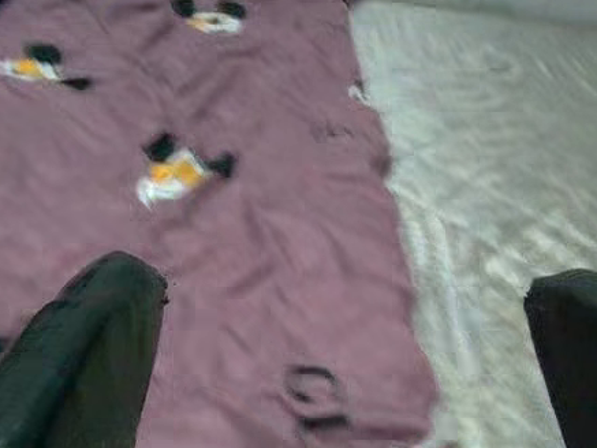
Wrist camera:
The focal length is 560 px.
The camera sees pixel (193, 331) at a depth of 46 cm.
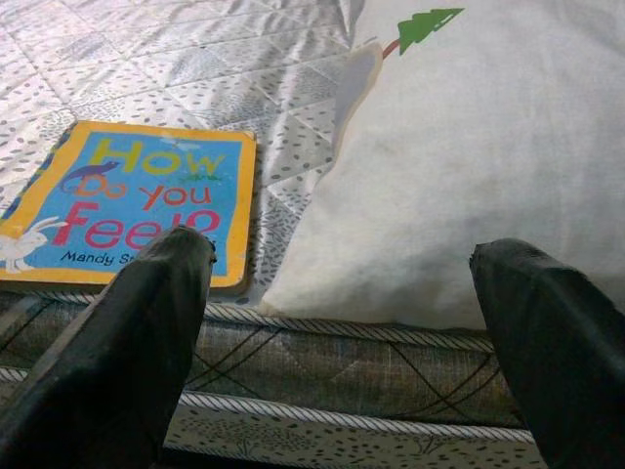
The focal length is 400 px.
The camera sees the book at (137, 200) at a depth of 31 cm.
